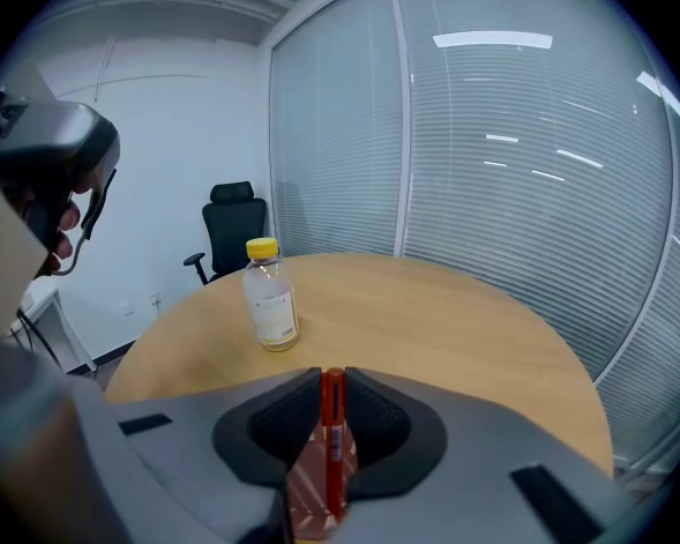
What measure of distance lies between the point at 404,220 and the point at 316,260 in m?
0.440

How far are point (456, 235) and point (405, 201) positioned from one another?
261mm

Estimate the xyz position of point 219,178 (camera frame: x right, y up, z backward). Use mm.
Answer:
(-1022, 820, -1216)

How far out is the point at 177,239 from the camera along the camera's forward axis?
3.632ft

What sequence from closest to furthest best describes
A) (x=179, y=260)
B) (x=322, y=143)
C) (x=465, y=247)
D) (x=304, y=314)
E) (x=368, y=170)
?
(x=304, y=314), (x=465, y=247), (x=368, y=170), (x=322, y=143), (x=179, y=260)

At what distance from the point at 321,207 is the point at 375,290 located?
2.585 ft

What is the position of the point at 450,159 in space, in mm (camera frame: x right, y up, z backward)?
(441, 443, -566)

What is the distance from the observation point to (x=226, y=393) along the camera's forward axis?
0.192 feet

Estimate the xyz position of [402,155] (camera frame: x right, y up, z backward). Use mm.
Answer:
(274, 507, -664)

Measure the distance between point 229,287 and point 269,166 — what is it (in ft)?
4.198

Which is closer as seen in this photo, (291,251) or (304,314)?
(304,314)

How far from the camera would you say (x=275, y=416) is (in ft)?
0.192

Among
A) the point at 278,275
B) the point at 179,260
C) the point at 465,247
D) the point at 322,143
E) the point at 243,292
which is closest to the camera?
the point at 278,275

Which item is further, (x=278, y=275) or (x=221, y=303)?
(x=221, y=303)

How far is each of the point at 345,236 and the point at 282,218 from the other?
27.26 inches

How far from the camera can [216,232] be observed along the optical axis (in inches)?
49.24

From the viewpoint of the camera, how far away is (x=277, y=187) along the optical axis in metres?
1.327

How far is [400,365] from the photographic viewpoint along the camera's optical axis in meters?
0.259

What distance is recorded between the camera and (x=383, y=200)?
810mm

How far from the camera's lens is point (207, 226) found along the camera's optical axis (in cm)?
122.0

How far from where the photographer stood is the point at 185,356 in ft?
0.740

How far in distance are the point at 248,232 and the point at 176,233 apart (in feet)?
2.072

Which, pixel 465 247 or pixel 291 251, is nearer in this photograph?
pixel 465 247
